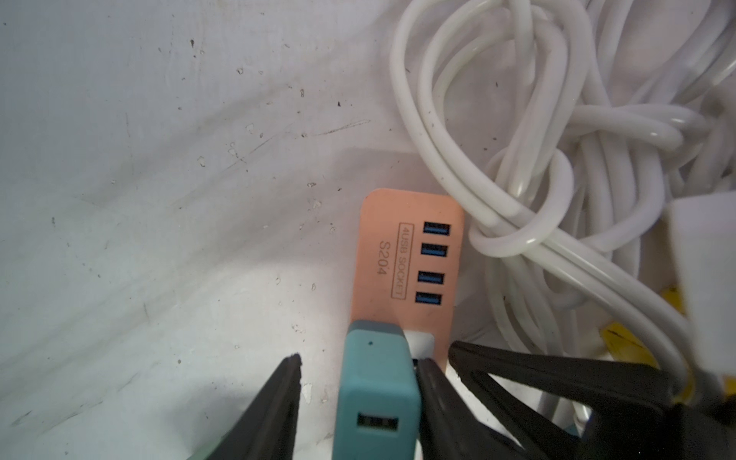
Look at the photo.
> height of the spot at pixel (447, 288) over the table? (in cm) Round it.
3 cm.
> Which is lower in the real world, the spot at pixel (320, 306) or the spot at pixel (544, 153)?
The spot at pixel (320, 306).
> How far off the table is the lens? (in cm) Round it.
15 cm.
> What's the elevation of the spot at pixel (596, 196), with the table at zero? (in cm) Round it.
3 cm.
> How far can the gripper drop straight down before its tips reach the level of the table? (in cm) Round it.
6 cm.
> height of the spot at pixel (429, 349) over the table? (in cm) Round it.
3 cm.
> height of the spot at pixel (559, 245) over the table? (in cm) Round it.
5 cm.
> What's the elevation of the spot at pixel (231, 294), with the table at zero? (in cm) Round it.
0 cm.
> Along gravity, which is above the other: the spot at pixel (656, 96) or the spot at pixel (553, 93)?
The spot at pixel (553, 93).
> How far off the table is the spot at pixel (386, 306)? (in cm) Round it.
3 cm.
